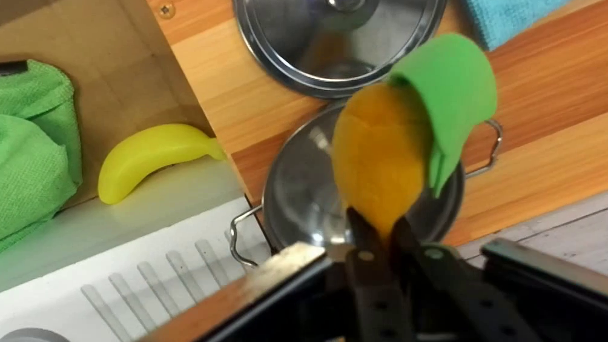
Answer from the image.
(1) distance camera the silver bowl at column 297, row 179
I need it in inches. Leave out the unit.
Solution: 8.9
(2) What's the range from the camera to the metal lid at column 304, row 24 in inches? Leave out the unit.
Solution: 8.2
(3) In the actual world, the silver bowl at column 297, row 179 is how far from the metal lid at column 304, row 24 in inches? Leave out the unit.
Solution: 2.9
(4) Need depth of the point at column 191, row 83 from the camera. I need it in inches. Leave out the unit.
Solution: 8.5
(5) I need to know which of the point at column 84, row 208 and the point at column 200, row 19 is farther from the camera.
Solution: point at column 84, row 208
